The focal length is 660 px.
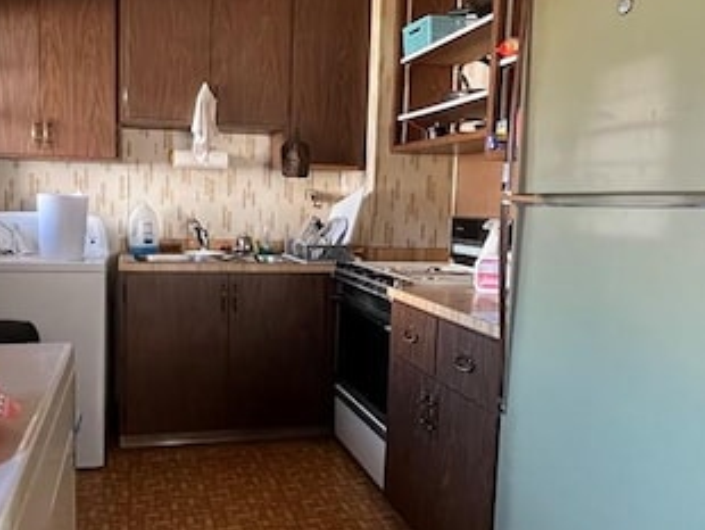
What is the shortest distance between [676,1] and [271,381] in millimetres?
2345

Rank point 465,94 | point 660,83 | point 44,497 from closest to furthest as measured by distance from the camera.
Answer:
point 44,497, point 660,83, point 465,94

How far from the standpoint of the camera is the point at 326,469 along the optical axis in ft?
9.45

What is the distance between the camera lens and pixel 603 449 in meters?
1.39

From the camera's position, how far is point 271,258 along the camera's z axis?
3206 millimetres

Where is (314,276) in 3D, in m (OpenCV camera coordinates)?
(-0.19, 0.05, 3.13)

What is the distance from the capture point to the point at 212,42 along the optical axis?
10.4 feet

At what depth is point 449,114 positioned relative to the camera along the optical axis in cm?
304

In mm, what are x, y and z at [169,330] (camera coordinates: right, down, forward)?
(-844, 299, 2953)

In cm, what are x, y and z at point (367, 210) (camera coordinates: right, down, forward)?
(6, -28, 336)

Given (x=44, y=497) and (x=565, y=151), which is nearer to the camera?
(x=44, y=497)

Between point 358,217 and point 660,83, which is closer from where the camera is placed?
point 660,83

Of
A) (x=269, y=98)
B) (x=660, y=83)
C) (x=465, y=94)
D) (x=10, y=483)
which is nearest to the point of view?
(x=10, y=483)

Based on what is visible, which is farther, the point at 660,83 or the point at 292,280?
the point at 292,280

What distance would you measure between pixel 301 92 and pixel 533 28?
1861 millimetres

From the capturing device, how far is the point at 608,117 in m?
1.38

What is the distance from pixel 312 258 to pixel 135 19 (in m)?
1.40

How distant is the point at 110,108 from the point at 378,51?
1.36 m

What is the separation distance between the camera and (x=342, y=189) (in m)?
3.70

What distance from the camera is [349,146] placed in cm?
345

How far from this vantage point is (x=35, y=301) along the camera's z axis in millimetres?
2620

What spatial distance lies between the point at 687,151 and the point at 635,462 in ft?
1.92

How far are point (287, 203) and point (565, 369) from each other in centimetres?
235
